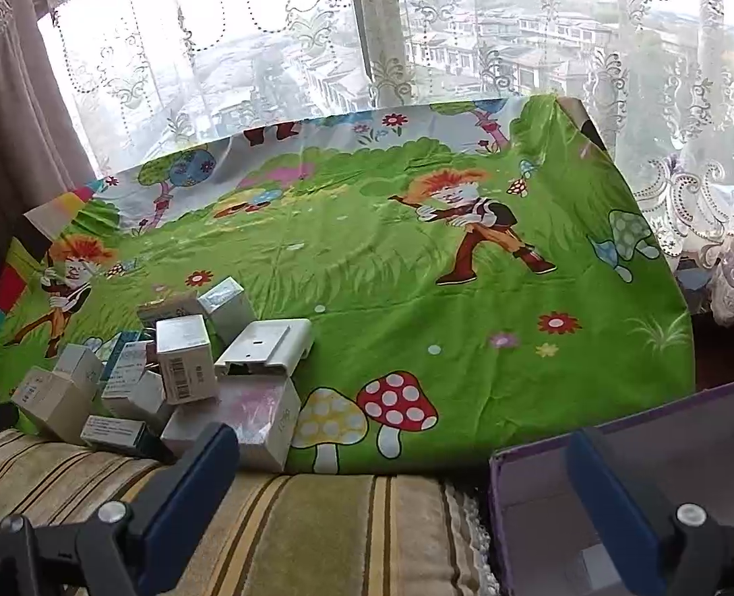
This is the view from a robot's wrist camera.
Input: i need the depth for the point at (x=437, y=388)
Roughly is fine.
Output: 30 centimeters
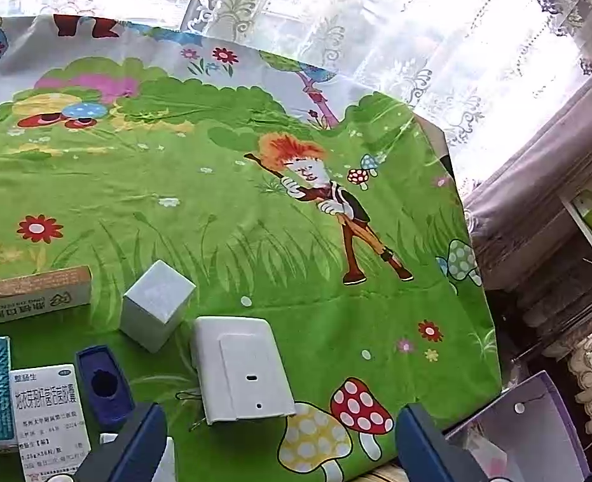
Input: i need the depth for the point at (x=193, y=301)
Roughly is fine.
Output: 30 centimeters
